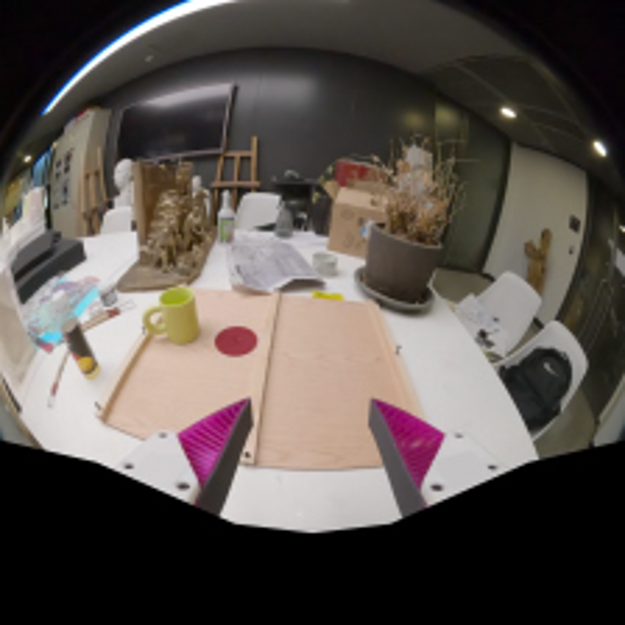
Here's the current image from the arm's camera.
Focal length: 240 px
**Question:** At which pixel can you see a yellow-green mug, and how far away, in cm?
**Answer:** 177,316, 41.4cm

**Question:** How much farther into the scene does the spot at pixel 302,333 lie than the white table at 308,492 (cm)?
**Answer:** 28.3

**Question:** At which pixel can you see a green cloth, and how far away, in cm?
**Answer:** green cloth not visible

